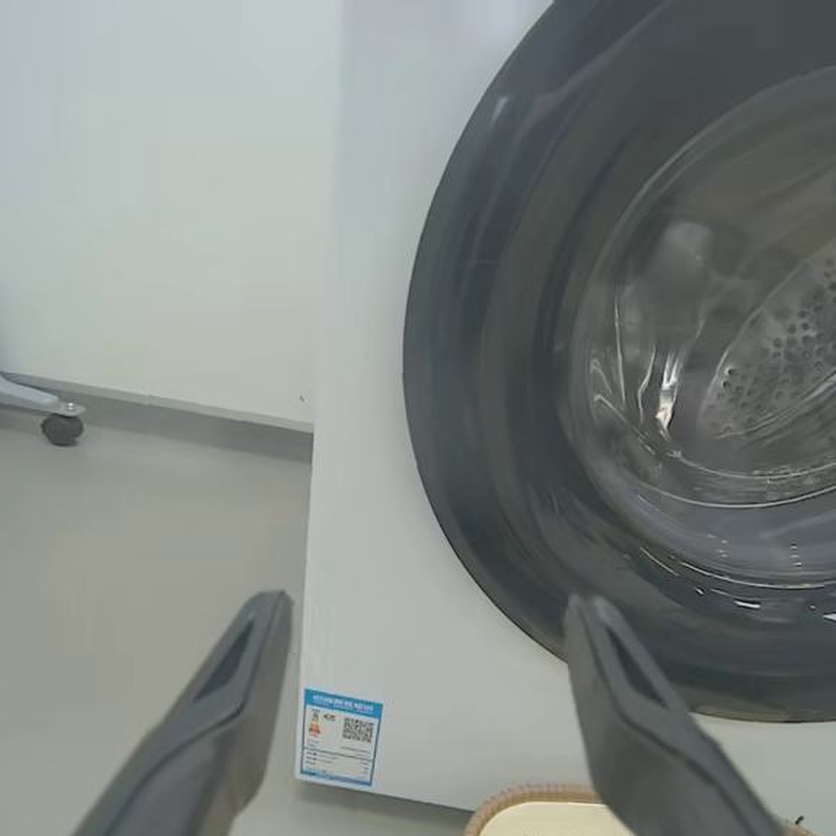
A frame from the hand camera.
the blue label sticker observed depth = 587 millimeters
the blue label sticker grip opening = 64 millimeters
